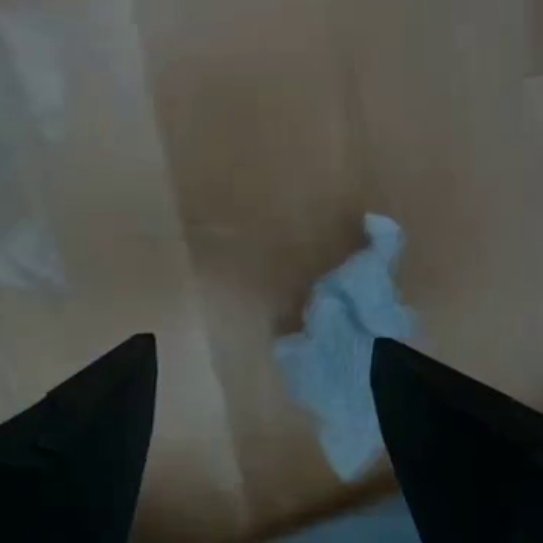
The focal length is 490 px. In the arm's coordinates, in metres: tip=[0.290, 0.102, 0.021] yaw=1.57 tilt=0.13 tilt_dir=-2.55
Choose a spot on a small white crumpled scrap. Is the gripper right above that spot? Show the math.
Small white crumpled scrap: at (346, 355)
Going straight down, the gripper lands at: (259, 319)
Gap right in the image ≈ 0.023 m
Gap up in the image ≈ -0.007 m
Image right, in the arm's axes = (cos(yaw), sin(yaw)) = (cos(1.57), sin(1.57)) = (0.001, 1.000)
Image up, in the arm's axes = (-sin(yaw), cos(yaw)) = (-1.000, 0.001)
Move = gap right · image right + gap up · image up = 0.023 · (0.001, 1.000) + (-0.007) · (-1.000, 0.001) = (0.007, 0.023) m
New position = tip + move = (0.290, 0.102) + (0.007, 0.023) = (0.297, 0.125) m
Distance to move = √(0.007² + 0.023²) = 0.024 m
Lined up (within 0.02 m)? 0.024 ≥ 0.02, so no
